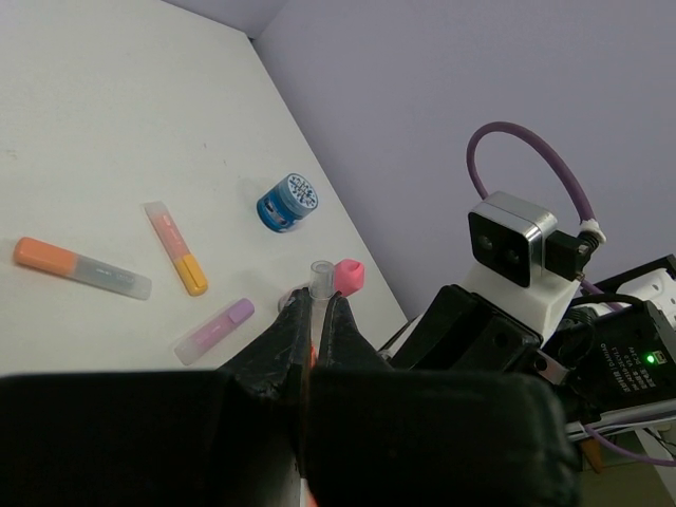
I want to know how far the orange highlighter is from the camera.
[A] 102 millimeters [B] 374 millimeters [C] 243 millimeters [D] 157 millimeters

B

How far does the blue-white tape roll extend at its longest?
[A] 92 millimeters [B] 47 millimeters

A

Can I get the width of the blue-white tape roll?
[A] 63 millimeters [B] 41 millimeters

A

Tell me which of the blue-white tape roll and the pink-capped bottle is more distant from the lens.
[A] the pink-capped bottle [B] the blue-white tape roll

B

